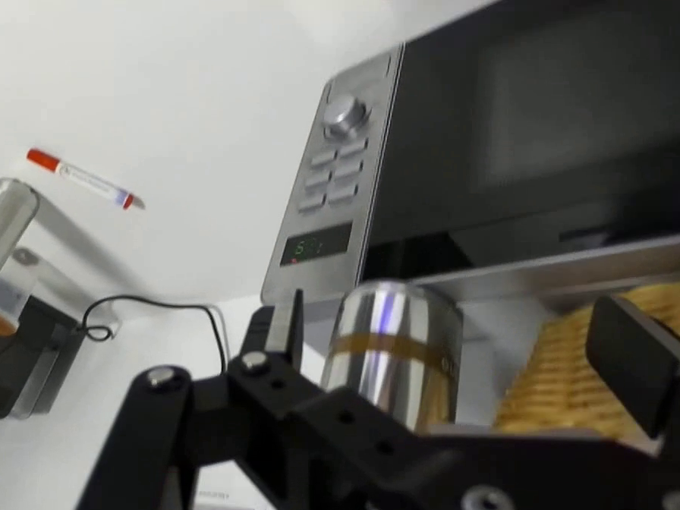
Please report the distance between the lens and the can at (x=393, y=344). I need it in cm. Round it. 26 centimeters
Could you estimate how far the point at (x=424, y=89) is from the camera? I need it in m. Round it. 0.38 meters
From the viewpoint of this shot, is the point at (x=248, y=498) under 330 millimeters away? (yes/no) no
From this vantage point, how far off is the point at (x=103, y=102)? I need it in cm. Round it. 58 centimeters
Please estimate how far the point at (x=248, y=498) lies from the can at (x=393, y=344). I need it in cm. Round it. 51 centimeters
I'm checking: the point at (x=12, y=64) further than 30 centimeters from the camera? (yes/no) yes
